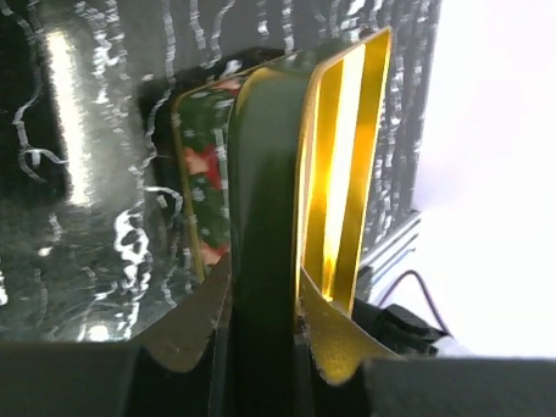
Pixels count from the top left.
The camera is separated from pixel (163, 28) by 0.304 m.
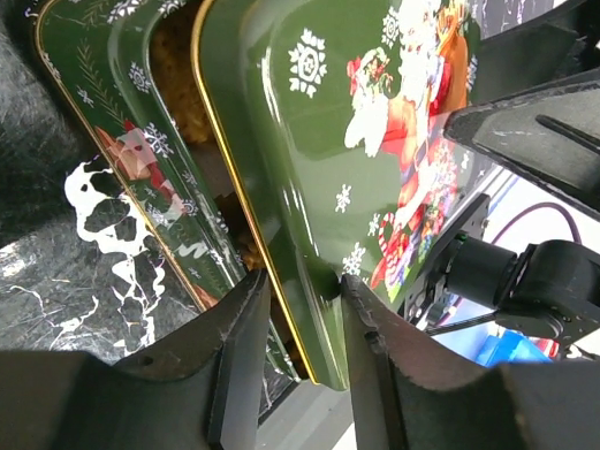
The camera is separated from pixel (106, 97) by 0.112 m.
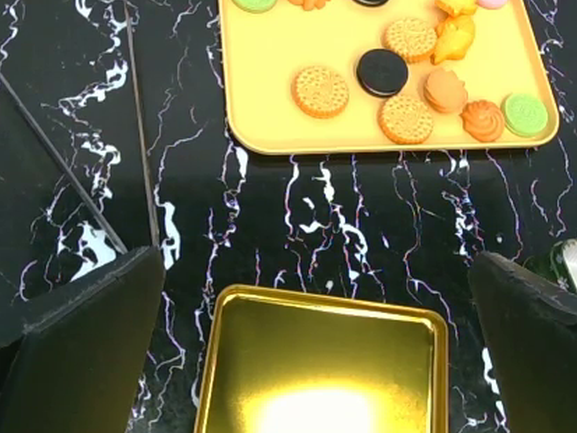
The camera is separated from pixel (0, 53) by 0.443 m.
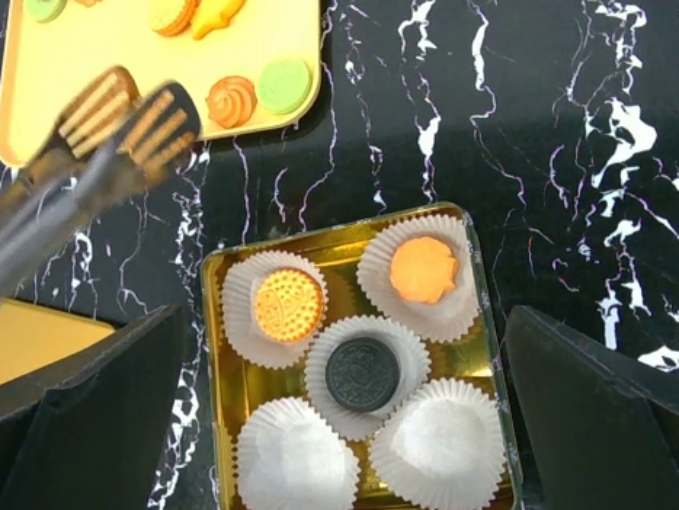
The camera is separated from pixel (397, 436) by 0.324 m.
